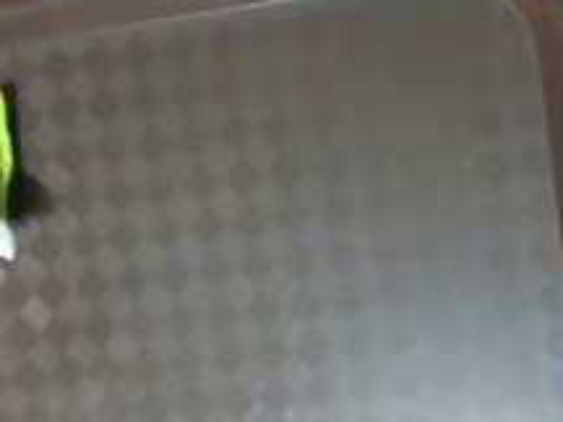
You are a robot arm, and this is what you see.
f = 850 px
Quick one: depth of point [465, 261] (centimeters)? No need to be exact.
32

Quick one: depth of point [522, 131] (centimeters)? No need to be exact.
31

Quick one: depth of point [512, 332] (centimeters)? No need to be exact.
31

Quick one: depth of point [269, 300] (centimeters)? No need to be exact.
35

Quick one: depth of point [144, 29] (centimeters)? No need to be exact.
36

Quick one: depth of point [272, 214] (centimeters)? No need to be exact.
34

